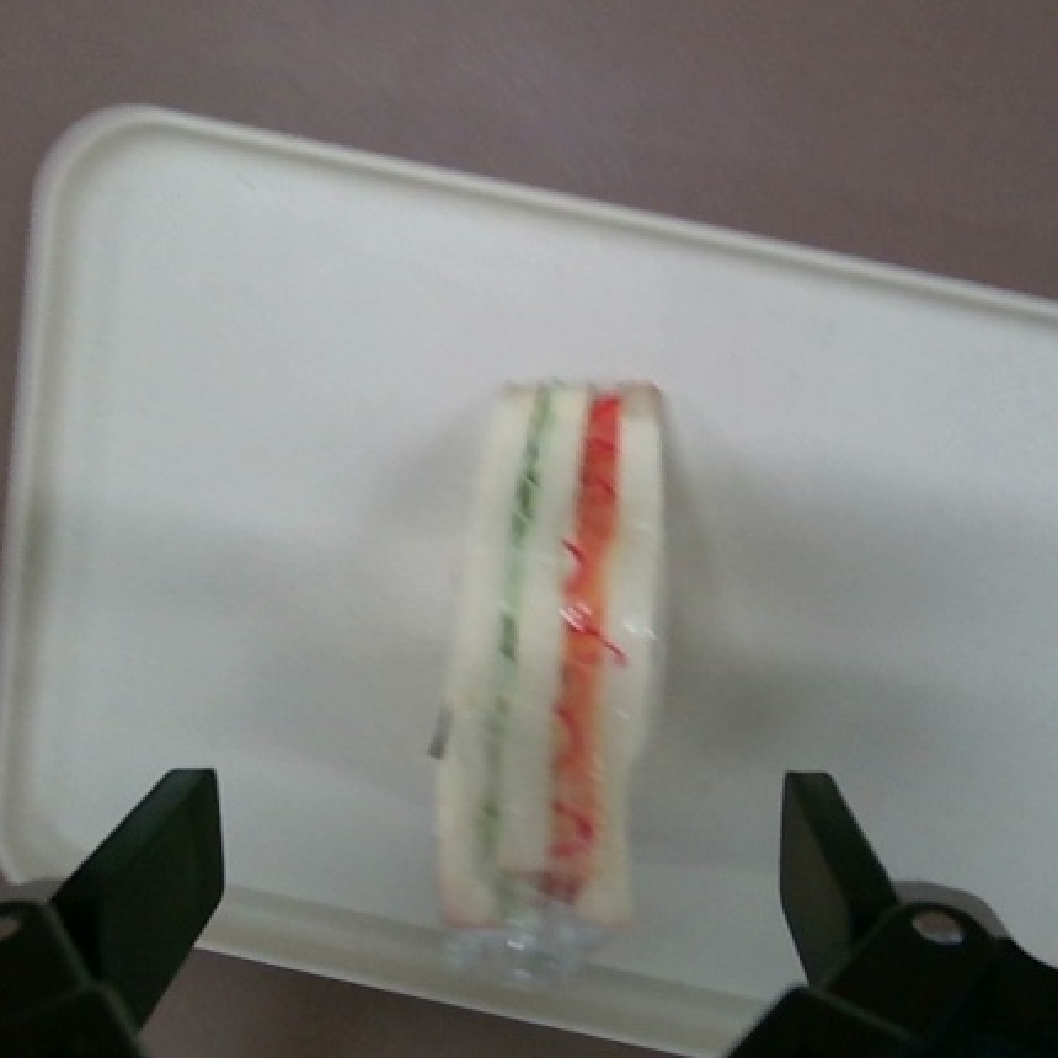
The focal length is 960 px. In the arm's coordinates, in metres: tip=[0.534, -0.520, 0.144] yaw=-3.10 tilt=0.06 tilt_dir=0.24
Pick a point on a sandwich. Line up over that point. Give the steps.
Sandwich: at (554, 675)
Spot straight below the gripper: (544, 643)
Offset right in the picture ≈ 0.003 m
Offset up in the picture ≈ -0.007 m
Picture right, in the arm's axes = (cos(yaw), sin(yaw)) = (cos(-3.10), sin(-3.10)) = (-0.999, -0.042)
Picture up, in the arm's axes = (-sin(yaw), cos(yaw)) = (0.042, -0.999)
Move = offset right · picture right + offset up · picture up = 0.003 · (-0.999, -0.042) + (-0.007) · (0.042, -0.999) = (-0.003, 0.007) m
Target = tip + move = (0.534, -0.520) + (-0.003, 0.007) = (0.531, -0.513) m
Distance to move = √((-0.003)² + 0.007²) = 0.008 m
Lined up before moving (within 0.02 m)? 0.008 < 0.02, so yes
